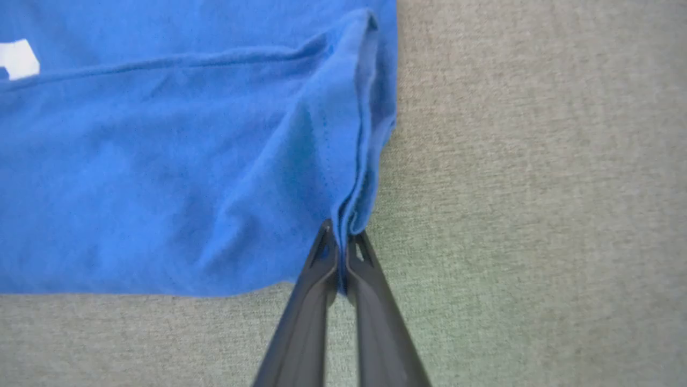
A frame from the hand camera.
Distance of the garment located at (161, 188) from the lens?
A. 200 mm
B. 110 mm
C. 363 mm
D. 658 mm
B. 110 mm
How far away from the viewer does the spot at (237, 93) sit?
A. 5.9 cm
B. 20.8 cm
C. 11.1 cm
C. 11.1 cm
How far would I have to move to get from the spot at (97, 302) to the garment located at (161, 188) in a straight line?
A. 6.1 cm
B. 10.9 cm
A. 6.1 cm
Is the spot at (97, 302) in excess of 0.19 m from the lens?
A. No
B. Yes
A. No
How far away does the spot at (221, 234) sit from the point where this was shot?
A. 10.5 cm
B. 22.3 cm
A. 10.5 cm
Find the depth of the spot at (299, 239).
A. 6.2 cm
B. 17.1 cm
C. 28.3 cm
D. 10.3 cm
D. 10.3 cm
